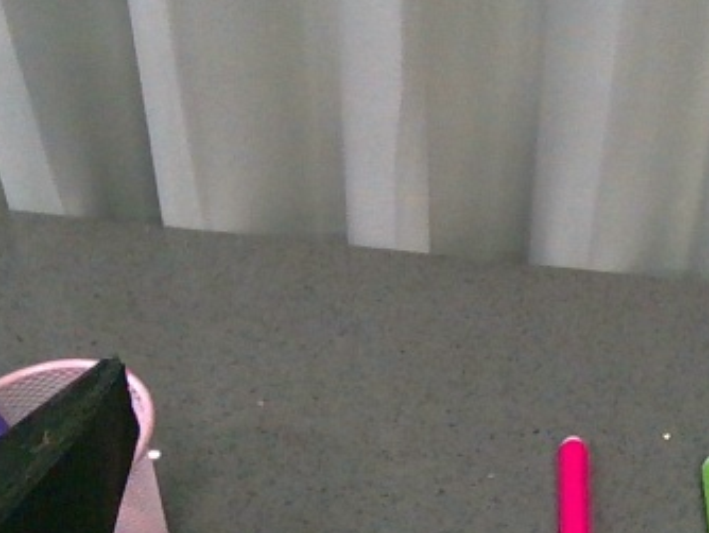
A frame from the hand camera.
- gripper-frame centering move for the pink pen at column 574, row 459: Right: 0.09 meters, down: 0.28 meters.
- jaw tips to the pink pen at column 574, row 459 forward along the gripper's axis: 0.25 meters.
